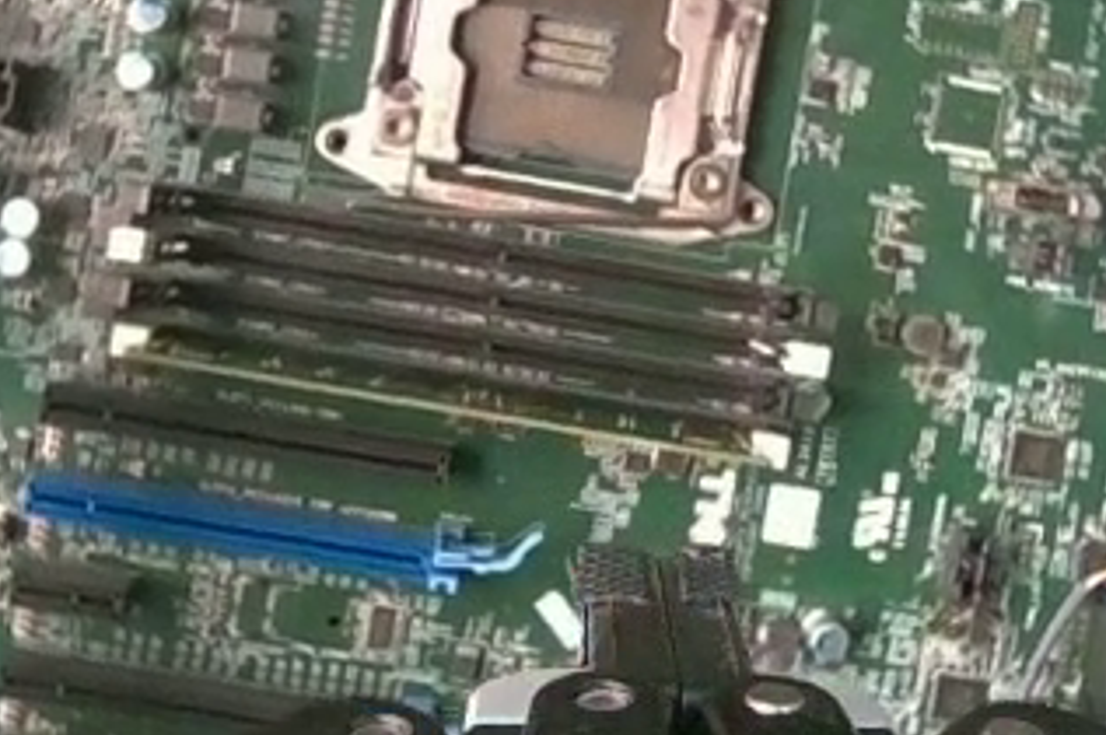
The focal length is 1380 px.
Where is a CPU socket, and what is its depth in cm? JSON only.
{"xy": [575, 26], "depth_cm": 31.4}
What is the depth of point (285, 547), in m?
0.305
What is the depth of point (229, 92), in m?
0.311
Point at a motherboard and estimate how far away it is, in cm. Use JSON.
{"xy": [481, 145], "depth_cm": 31.3}
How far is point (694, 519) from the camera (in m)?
0.318
